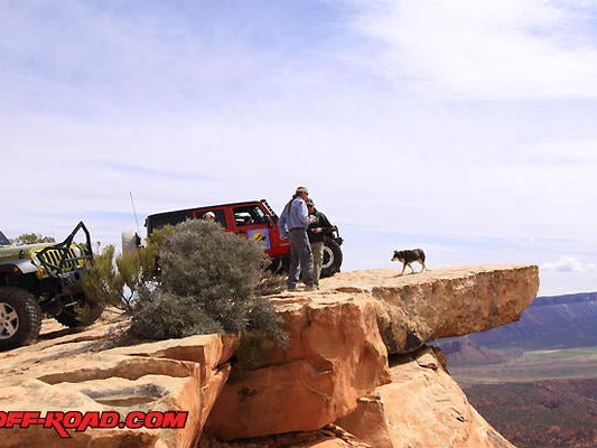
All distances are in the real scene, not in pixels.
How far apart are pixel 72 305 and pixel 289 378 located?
4.88 meters

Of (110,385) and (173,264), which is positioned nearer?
(110,385)

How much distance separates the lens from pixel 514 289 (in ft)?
58.0

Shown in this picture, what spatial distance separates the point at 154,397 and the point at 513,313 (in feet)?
45.7

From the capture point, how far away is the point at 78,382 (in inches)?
253

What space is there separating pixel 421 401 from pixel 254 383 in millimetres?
5128

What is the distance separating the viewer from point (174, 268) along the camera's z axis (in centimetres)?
986

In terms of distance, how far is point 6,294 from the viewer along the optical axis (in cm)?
1011

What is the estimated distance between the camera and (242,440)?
10103mm

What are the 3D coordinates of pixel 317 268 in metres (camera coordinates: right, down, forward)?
(0.40, 0.93, 13.05)

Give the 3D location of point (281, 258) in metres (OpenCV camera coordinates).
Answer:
(-0.43, 0.88, 16.04)

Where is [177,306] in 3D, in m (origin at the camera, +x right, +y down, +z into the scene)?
(-1.71, 1.16, 8.81)

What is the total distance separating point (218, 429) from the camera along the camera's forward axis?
10.00 metres

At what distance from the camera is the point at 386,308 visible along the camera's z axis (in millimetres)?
14386

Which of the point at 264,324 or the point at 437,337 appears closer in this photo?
the point at 264,324

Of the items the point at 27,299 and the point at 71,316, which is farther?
the point at 71,316

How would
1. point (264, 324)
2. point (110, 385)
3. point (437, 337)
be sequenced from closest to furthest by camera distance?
point (110, 385) → point (264, 324) → point (437, 337)

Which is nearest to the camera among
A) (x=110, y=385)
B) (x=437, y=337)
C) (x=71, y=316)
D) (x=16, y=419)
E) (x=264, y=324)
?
(x=16, y=419)

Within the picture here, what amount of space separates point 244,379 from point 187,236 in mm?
2537

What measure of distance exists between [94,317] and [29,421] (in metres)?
6.79

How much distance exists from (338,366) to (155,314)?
3235 millimetres

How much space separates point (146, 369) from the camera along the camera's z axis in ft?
22.5

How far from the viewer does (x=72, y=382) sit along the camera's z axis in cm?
643
